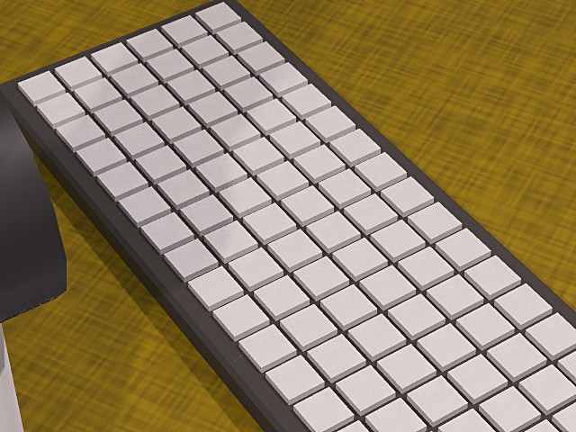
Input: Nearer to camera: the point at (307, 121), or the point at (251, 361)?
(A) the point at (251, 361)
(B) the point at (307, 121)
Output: A
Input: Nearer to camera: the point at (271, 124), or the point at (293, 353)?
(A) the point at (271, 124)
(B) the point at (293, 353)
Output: B
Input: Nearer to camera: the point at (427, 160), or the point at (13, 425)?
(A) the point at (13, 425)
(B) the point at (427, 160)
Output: A
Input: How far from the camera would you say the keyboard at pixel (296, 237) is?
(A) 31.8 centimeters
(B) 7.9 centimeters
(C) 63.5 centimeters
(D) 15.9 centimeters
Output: C
